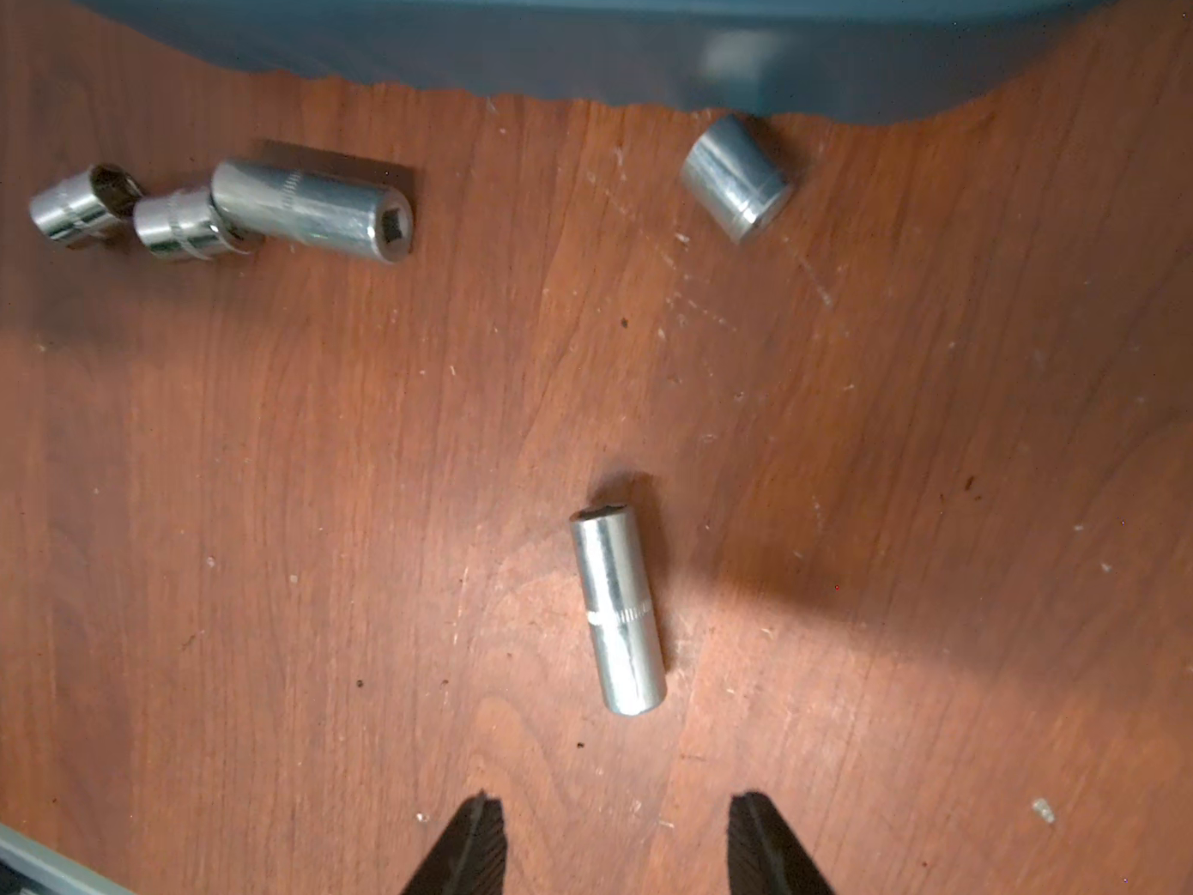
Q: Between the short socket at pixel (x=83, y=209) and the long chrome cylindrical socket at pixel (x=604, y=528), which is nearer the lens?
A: The long chrome cylindrical socket
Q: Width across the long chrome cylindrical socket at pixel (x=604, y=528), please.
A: 0.016 m
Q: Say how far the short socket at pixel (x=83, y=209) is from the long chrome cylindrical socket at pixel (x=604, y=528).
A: 0.169 m
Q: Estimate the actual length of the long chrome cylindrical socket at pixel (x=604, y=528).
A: 0.049 m
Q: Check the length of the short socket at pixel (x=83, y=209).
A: 0.030 m
